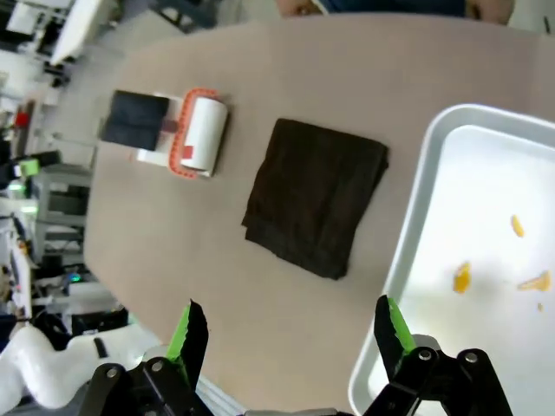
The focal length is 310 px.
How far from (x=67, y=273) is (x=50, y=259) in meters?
0.27

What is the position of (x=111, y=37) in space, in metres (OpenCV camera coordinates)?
(-1.743, -1.844, 2.655)

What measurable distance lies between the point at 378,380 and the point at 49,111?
5236 mm

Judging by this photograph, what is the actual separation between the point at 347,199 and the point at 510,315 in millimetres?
219

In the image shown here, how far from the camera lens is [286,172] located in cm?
39.6

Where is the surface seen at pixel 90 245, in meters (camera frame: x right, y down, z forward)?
(-0.498, 0.087, 0.744)

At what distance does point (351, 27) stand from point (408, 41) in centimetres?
8.2

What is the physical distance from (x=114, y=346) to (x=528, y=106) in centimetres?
89.5

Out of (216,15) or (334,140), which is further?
(216,15)

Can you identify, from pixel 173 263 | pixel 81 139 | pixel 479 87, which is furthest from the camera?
pixel 81 139

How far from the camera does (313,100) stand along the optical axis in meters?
0.39

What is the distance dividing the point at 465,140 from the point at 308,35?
0.26m

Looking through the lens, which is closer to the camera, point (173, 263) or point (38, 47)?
point (173, 263)

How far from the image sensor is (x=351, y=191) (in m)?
0.34

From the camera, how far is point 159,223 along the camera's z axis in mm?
558

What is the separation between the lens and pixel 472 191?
0.909 feet

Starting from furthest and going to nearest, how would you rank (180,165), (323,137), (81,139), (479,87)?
1. (81,139)
2. (180,165)
3. (323,137)
4. (479,87)

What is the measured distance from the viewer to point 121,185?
0.65m

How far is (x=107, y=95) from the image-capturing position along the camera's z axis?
2.47 m

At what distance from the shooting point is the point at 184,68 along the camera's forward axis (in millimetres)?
551

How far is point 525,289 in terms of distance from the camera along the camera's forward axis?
238 mm

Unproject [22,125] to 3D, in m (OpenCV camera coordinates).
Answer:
(-1.538, -0.530, 1.413)
